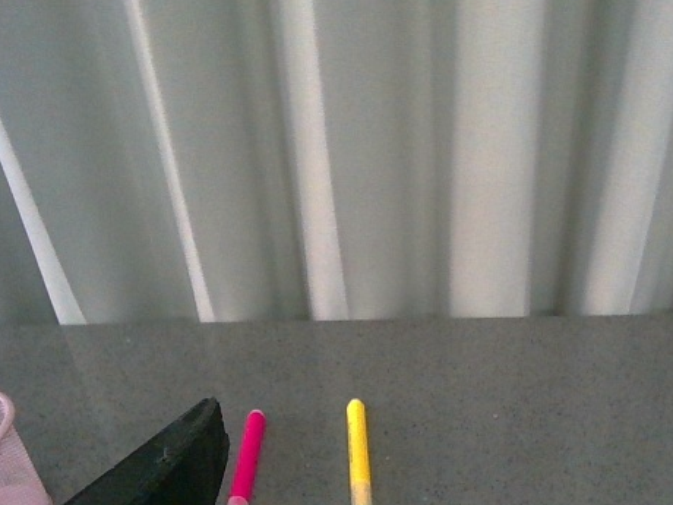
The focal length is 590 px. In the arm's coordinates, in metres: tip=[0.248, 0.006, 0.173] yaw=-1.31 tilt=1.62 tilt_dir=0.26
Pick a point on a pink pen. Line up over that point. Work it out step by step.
Pink pen: at (242, 486)
Going straight down, the gripper lands: below the image
Error right in the image ≈ -0.142 m
Error up in the image ≈ 0.246 m
Image right, in the arm's axes = (cos(yaw), sin(yaw)) = (cos(-1.31), sin(-1.31)) = (0.258, -0.966)
Image up, in the arm's axes = (-sin(yaw), cos(yaw)) = (0.966, 0.258)
Move = error right × image right + error up × image up = -0.142 × (0.258, -0.966) + 0.246 × (0.966, 0.258) = (0.201, 0.201) m
Target = tip + move = (0.248, 0.006) + (0.201, 0.201) = (0.449, 0.207) m
Length of the move = √(0.201² + 0.201²) = 0.284 m
Already lined up (within 0.02 m)? 0.284 ≥ 0.02, so no
